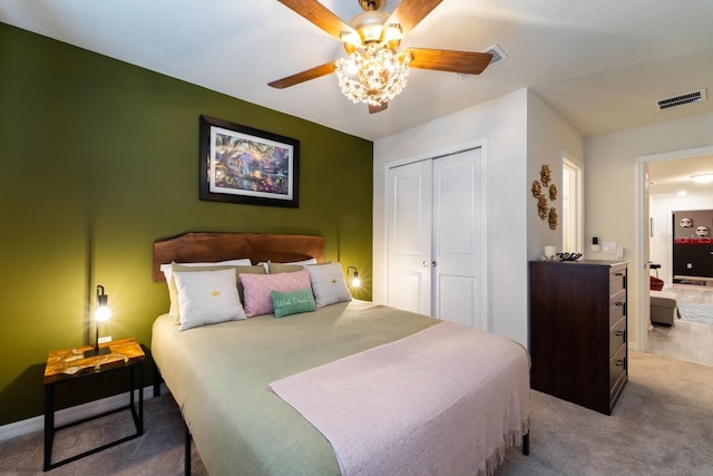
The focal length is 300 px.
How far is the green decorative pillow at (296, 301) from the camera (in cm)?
228.7
